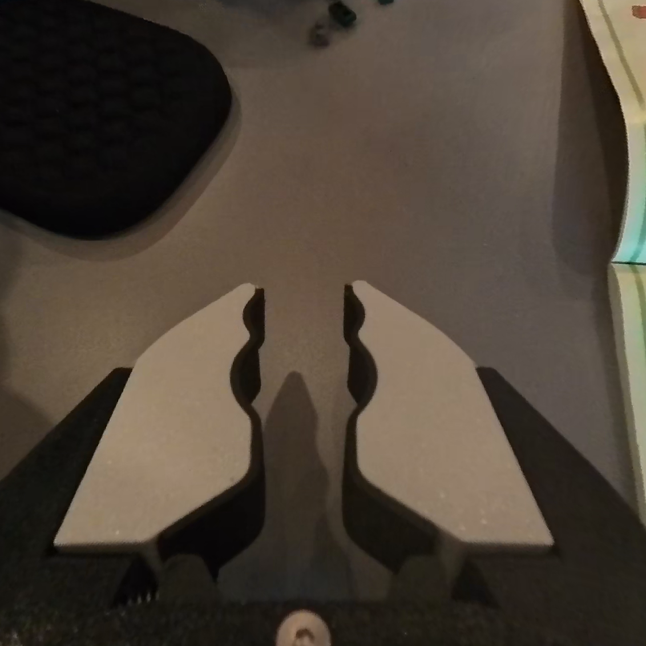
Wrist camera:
**Give an estimate of the distance between the spot at pixel (282, 50) and the spot at pixel (67, 338). [cm] Reply in plain English.**
The distance of the spot at pixel (282, 50) from the spot at pixel (67, 338) is about 19.0 centimetres.

**Who's closer to the camera, the spot at pixel (282, 50) or the spot at pixel (310, 255)? Reply in plain English.**
Depth-wise, of the spot at pixel (282, 50) and the spot at pixel (310, 255), the nearer is the spot at pixel (310, 255).

**So how far away from us is the spot at pixel (67, 338) in this picture (cm)? Reply in plain English.**
Measured from the camera, the spot at pixel (67, 338) is 19.4 centimetres away.

**Depth estimate for the spot at pixel (247, 340), please. [cm] Reply in plain English.**
From the viewpoint of this photo, the spot at pixel (247, 340) is 10.1 centimetres away.

**How far does the spot at pixel (145, 293) lie from the point of view of this shot (cm)? Reply in plain English.**
In camera coordinates, the spot at pixel (145, 293) has a depth of 20.0 centimetres.

**Work out which of the spot at pixel (483, 513) and the spot at pixel (473, 18) is closer to the camera. Reply in plain English.**
The spot at pixel (483, 513) and the spot at pixel (473, 18) differ in depth, and the closer of them is the spot at pixel (483, 513).

**What is the Euclidean distance between the spot at pixel (145, 293) and the spot at pixel (483, 513) (cm)? Reply in plain English.**
The estimated distance from the spot at pixel (483, 513) to the spot at pixel (145, 293) is 17.2 centimetres.

